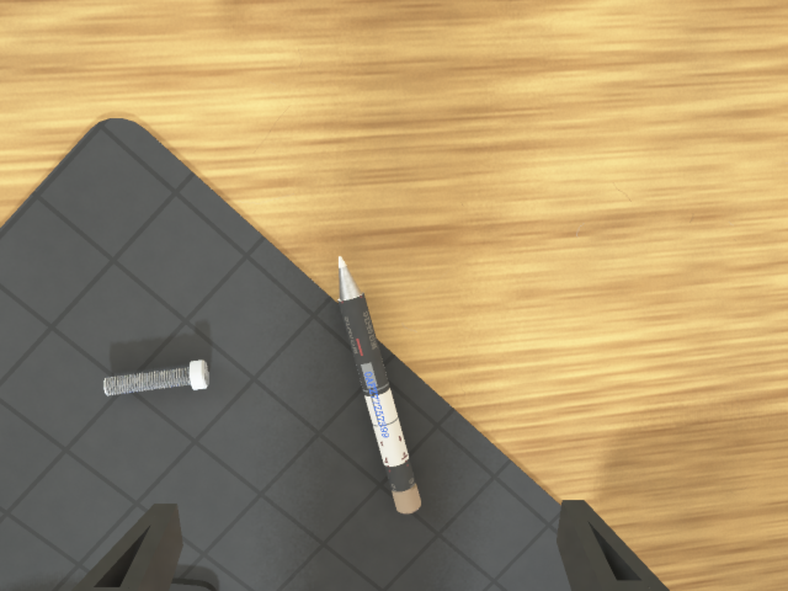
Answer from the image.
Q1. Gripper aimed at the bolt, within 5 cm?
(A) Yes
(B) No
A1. B

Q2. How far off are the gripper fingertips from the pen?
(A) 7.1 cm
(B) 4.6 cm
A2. A

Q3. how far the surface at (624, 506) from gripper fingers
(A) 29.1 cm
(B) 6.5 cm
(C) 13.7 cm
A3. C

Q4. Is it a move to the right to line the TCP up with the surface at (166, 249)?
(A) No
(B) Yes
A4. A

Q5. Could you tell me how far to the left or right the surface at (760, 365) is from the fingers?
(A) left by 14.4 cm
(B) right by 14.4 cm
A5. B

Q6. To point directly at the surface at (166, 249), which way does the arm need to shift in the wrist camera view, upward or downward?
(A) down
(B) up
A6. B

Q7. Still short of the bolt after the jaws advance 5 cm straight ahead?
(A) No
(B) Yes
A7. B

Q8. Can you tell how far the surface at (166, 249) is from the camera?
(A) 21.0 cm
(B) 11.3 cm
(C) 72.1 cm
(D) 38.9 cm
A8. A

